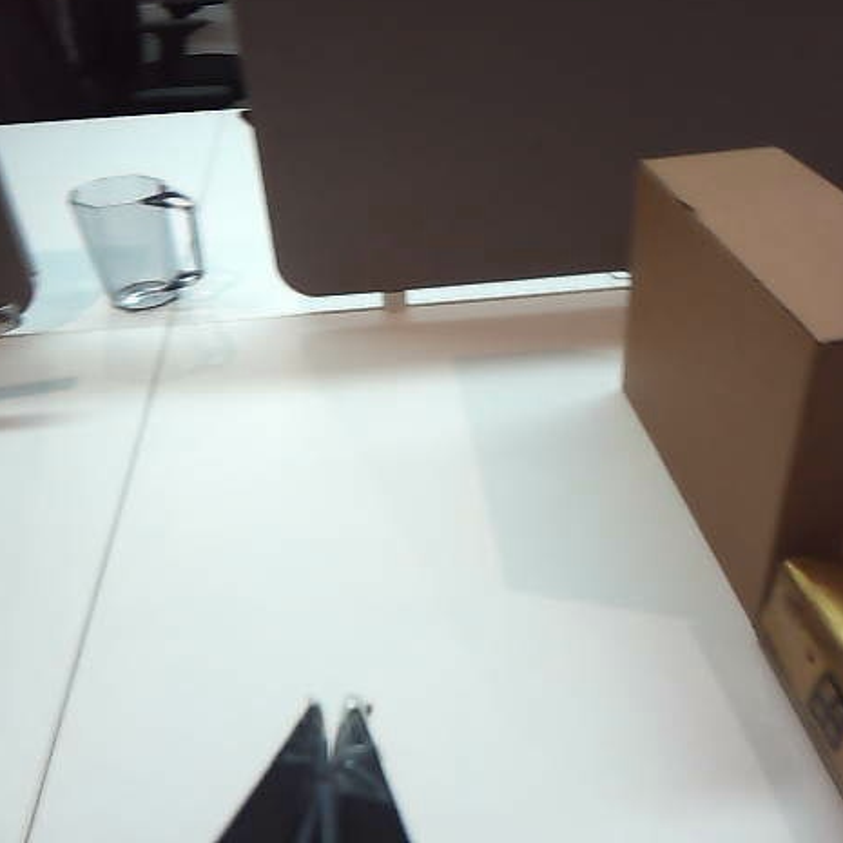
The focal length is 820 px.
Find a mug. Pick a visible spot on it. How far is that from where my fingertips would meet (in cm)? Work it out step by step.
Where the fingertips would meet: at (331, 740), depth ≈ 9.5 cm
Mug: at (140, 243), depth ≈ 74.3 cm
Forward = object depth - fingertip depth = 74.3 - 9.5 = 64.8 cm
Right of the fingertips ≈ -23.5 cm
Down from the fingertips ≈ -18.8 cm
Distance = √(forward² + right² + down²) = √(64.8² + (-23.5)² + (-18.8)²) = 71.4 cm
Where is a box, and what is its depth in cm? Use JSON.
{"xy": [789, 354], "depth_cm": 36.4}
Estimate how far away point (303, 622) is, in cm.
45.4
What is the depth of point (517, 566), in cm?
48.3
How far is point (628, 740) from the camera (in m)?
0.388
